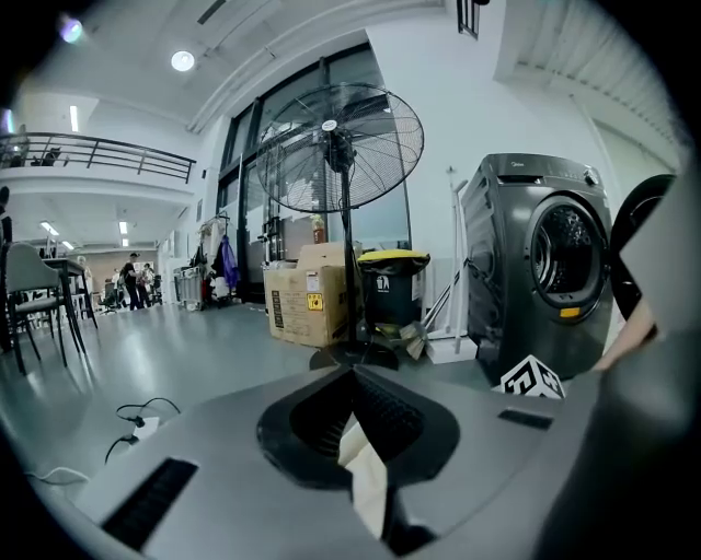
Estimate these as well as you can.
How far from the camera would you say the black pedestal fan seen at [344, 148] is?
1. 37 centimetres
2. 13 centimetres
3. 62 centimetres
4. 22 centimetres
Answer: 3
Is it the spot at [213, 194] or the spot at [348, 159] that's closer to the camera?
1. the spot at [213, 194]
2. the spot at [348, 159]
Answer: 2
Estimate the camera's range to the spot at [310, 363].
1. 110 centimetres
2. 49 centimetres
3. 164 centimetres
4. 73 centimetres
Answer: 4
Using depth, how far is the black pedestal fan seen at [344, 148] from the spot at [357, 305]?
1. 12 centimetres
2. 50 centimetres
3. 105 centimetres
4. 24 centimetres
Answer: 3
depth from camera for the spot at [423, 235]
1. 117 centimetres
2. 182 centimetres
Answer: 1
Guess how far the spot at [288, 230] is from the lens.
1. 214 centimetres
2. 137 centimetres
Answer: 1
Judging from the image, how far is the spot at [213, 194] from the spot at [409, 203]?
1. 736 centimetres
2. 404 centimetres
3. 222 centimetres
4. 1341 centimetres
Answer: 2
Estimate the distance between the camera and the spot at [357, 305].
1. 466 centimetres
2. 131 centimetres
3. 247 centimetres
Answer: 2
